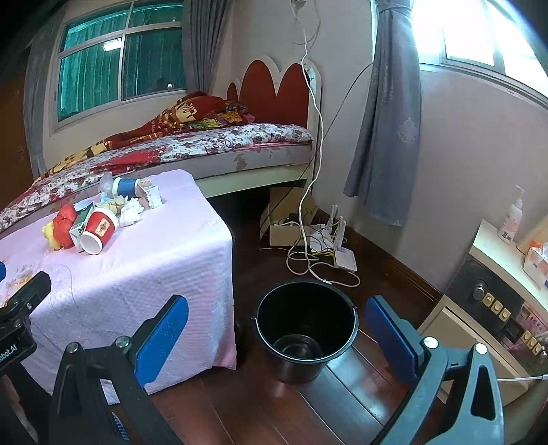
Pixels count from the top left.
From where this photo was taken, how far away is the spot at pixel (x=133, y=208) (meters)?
0.393 meters
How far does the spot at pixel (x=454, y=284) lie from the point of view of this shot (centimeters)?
37.5 centimeters
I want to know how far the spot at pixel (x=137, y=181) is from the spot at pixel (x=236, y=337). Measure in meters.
0.560 meters
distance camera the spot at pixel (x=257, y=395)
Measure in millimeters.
475 millimeters
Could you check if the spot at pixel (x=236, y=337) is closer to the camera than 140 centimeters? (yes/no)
yes
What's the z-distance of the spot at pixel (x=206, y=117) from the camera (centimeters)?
136.5 centimeters
